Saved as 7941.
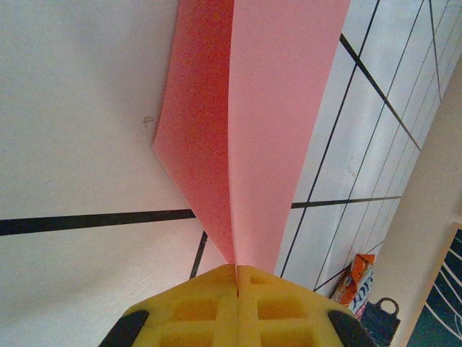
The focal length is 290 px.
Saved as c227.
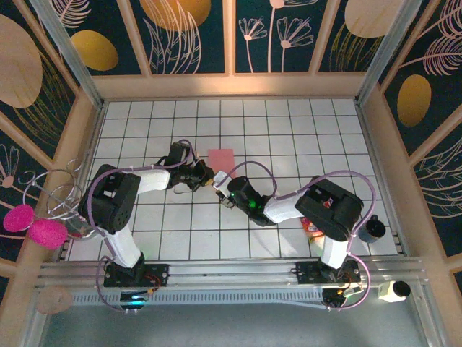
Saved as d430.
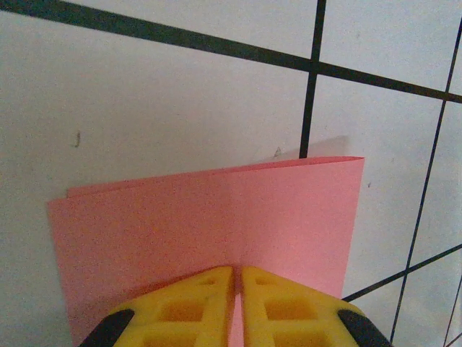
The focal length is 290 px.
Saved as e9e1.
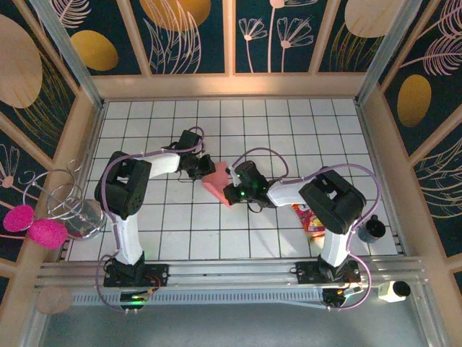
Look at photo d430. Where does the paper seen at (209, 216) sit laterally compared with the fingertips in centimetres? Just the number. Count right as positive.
-0.7
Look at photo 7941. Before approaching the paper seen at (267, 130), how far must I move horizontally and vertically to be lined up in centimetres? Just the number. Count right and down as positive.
(+1.5, -3.5)
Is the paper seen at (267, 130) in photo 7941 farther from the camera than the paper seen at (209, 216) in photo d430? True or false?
True.
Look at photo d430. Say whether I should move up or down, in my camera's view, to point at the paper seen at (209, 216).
up
